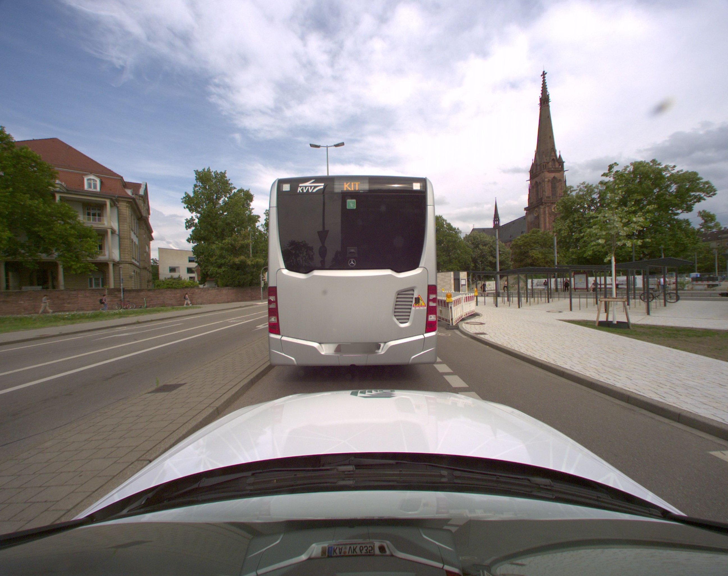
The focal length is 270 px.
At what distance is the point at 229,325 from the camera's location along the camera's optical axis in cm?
1304

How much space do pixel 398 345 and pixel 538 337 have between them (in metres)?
5.64

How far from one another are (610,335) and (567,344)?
239cm

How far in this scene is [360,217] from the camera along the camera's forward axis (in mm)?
3924

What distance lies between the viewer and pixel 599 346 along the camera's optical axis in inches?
248

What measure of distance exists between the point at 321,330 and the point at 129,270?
1938 inches

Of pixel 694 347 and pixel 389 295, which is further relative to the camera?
pixel 694 347

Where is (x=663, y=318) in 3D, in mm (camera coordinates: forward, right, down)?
(11400, 12306, 1339)

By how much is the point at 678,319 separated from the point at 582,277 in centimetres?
2463

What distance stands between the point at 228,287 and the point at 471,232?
216 ft

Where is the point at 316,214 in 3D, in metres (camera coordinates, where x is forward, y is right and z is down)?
(3.91, -0.75, -1.01)

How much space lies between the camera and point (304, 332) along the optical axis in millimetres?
3922

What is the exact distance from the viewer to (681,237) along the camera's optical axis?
4064cm

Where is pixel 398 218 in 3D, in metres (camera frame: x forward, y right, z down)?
(4.01, 0.44, -0.98)

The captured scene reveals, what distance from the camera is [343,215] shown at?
12.6ft

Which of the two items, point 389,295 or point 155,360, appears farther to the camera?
point 155,360

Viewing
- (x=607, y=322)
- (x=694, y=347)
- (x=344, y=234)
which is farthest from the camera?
(x=607, y=322)

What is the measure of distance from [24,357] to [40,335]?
6.33 meters

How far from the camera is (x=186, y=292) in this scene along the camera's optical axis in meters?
34.5

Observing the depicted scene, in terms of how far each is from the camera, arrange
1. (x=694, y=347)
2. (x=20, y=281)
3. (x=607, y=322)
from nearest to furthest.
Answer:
1. (x=694, y=347)
2. (x=607, y=322)
3. (x=20, y=281)

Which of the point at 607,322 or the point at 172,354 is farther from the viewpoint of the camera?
the point at 607,322

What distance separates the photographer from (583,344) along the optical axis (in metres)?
6.61

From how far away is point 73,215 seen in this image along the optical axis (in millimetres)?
27667
